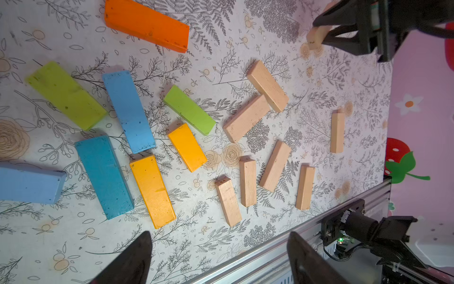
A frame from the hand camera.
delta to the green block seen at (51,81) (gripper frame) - Left 16.4 cm, up 7.3 cm, forward 10.2 cm.
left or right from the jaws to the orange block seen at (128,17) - Left.
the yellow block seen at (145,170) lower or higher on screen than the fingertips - Higher.
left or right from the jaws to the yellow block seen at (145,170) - Left.
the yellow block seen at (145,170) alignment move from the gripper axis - Left 9.4 cm, down 2.5 cm.
